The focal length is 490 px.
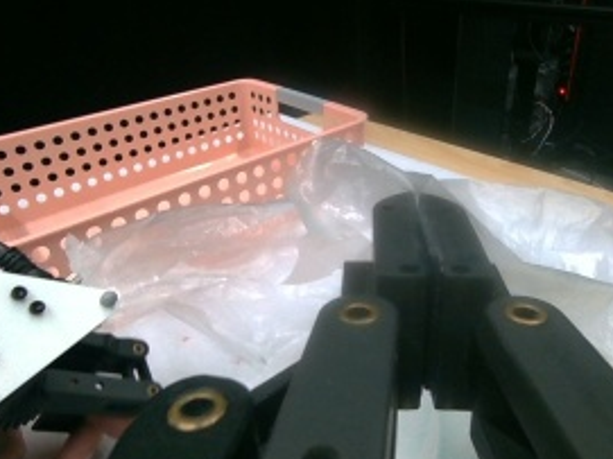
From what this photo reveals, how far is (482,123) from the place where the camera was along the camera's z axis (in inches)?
69.38

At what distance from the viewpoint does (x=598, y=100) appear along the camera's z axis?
5.652ft

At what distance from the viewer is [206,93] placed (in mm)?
546

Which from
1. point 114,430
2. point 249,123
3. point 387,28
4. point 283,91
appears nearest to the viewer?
point 114,430

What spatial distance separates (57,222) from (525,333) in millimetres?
495

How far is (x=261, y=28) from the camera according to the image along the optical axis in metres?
1.25

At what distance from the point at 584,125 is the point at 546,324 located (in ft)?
6.83

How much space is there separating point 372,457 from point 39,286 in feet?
0.57

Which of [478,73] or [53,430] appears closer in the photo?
[53,430]

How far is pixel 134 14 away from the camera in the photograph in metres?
1.05

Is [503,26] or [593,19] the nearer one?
[593,19]

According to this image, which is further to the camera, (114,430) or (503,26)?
(503,26)

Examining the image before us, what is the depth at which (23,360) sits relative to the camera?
0.591 ft

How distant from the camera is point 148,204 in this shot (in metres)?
0.33

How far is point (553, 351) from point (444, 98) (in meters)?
1.78

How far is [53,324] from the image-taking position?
0.19 metres

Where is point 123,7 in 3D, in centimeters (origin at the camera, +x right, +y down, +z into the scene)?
(-36.4, -44.6, 103.6)

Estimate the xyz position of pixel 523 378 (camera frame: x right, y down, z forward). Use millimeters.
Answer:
(27, 18, 57)

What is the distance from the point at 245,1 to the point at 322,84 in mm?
330

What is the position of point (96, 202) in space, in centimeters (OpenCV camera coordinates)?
(-20.3, -2.7, 51.4)

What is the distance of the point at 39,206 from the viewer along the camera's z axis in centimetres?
48.8

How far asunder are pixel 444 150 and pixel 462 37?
1.23m

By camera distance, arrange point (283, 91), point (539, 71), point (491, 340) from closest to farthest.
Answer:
point (491, 340) < point (283, 91) < point (539, 71)
